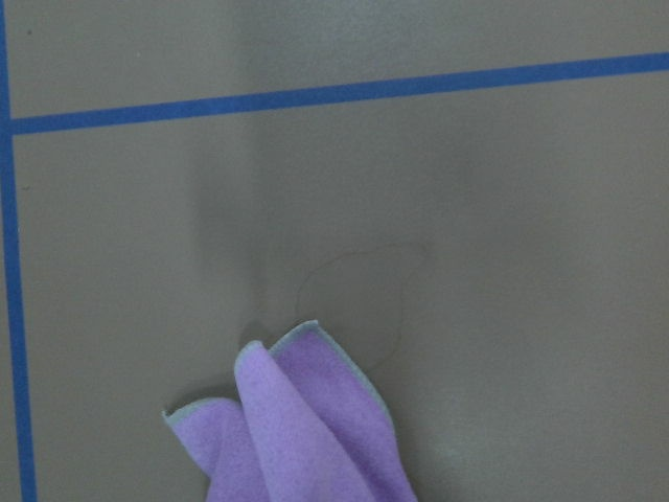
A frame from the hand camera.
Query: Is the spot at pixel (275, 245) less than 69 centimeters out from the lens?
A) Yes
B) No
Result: A)
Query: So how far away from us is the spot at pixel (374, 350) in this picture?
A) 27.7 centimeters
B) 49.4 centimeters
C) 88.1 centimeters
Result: A)
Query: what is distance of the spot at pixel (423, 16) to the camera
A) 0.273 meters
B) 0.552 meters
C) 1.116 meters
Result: A)
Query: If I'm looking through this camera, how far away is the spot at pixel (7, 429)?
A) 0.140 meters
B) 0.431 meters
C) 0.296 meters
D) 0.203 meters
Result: C)
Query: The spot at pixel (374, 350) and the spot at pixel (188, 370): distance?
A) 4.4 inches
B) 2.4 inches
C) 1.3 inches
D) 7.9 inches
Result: A)
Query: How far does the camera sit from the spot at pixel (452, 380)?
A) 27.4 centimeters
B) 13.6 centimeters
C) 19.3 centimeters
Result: A)
